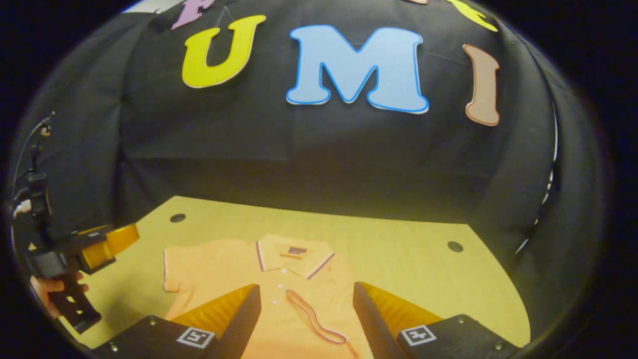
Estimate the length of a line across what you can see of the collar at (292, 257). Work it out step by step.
Actual size ≈ 15.7 cm
Opposite edges: (257, 252), (327, 262)
Size in the image = sqrt((327 - 257)^2 + (262 - 252)^2) = 71 px
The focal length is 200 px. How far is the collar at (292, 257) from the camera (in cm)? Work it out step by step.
Depth = focal length * actual size / size in the image = 200 * 15.7 / 71 = 44.2 cm
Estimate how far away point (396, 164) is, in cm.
48.5
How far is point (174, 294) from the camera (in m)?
0.290
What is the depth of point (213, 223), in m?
0.530
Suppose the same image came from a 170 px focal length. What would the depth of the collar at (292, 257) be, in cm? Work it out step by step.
Depth = focal length * actual size / size in the image = 170 * 15.7 / 71 = 37.6 cm
